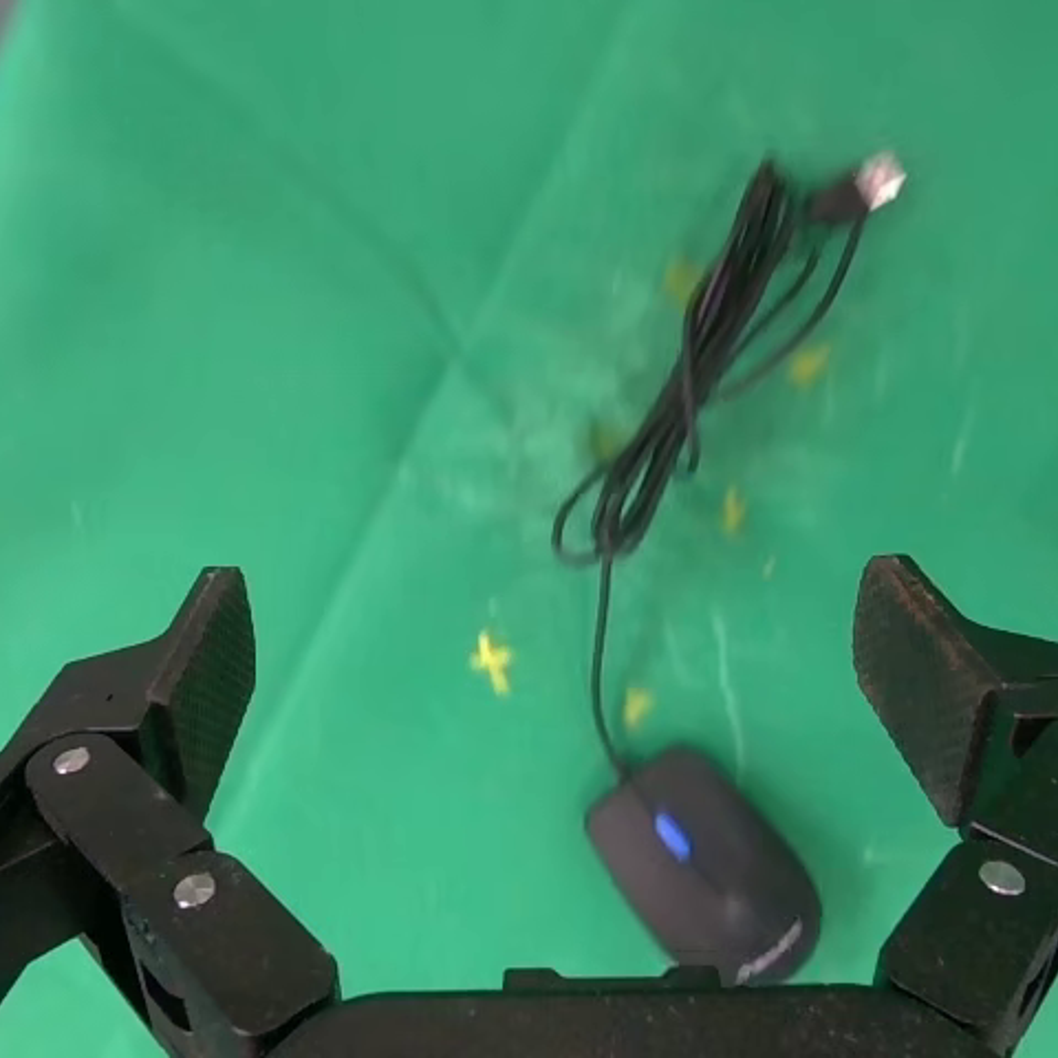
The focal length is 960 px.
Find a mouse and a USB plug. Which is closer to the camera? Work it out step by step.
Mouse: pixel (704, 860), depth ≈ 35.1 cm
USB plug: pixel (876, 179), depth ≈ 31.5 cm
Comparison: 31.5 < 35.1
Closer to the camera: USB plug
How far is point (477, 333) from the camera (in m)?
0.307
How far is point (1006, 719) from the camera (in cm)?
11.0
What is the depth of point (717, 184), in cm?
31.0
